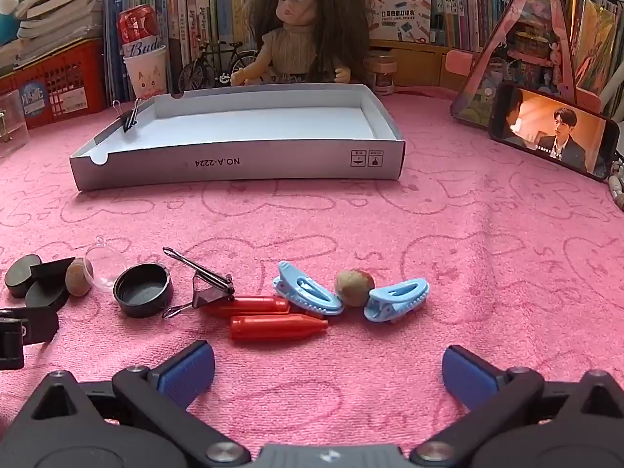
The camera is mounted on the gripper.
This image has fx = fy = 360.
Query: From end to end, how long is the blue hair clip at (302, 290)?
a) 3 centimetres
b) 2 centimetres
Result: a)
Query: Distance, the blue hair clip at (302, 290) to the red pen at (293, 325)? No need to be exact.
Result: 2 centimetres.
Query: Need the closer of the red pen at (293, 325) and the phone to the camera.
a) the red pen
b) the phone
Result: a)
